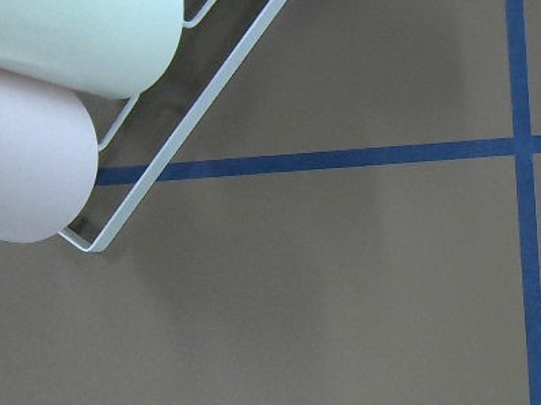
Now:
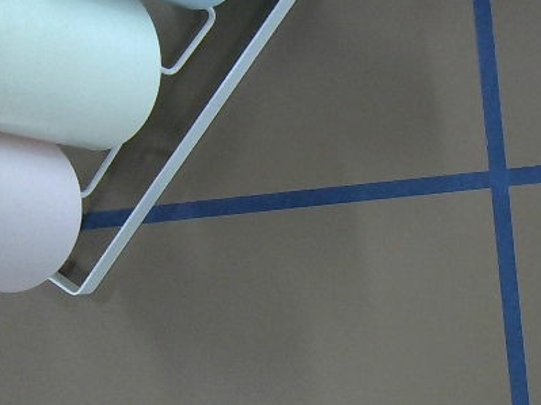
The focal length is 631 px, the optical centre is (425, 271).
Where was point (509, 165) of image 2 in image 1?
[533, 132]
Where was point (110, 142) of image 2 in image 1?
[128, 90]
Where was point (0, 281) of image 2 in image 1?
[13, 228]
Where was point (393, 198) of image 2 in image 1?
[414, 163]
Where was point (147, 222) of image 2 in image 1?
[161, 180]
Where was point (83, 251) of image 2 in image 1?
[95, 207]
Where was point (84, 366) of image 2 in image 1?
[94, 325]
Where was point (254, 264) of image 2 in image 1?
[269, 226]
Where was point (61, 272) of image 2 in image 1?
[72, 228]
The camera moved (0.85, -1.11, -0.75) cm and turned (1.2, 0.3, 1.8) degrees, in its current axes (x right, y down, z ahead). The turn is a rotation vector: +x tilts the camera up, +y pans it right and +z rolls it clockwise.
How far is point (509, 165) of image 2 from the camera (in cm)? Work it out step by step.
In image 1: (533, 132)
Lens distortion: small
Corrected for the turn = (533, 132) rotated by (-1.2, -0.3, -1.8) degrees = (525, 143)
Parallax in y = 143 - 165 = -22 px
Pixels from centre = 143 - 271 = -128 px
Depth = (focal length * move down - pixels from centre * move ahead) / parallax = (631 * (-1.11) - (-128) * (-0.75)) / (-22) = (-700.41 - 96) / (-22) = -796.41 / (-22) = 36.2 cm
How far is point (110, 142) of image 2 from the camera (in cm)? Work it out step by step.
In image 1: (128, 90)
Lens distortion: small
Corrected for the turn = (128, 90) rotated by (-1.2, -0.3, -1.8) degrees = (120, 113)
Parallax in y = 113 - 142 = -29 px
Pixels from centre = 113 - 271 = -158 px
Depth = (focal length * move down - pixels from centre * move ahead) / parallax = (631 * (-1.11) - (-158) * (-0.75)) / (-29) = (-700.41 - 118.5) / (-29) = -818.91 / (-29) = 28.2 cm
